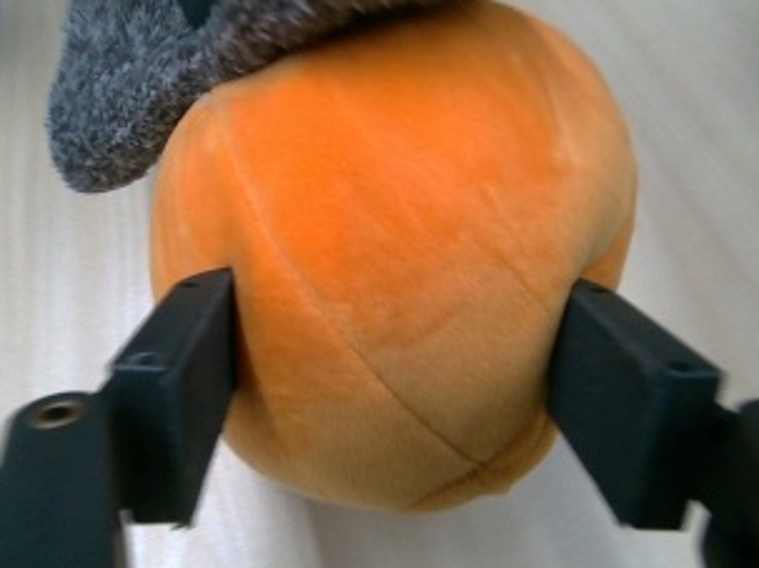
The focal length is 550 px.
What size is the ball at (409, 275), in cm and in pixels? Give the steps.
True size ≈ 7.8 cm
Opposite edges: (339, 41), (476, 497)
Size in pixels = √((476 - 339)² + (497 - 41)²) = 476 px
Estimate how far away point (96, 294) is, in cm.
20.4
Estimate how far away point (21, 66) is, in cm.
26.8
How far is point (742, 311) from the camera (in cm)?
20.4
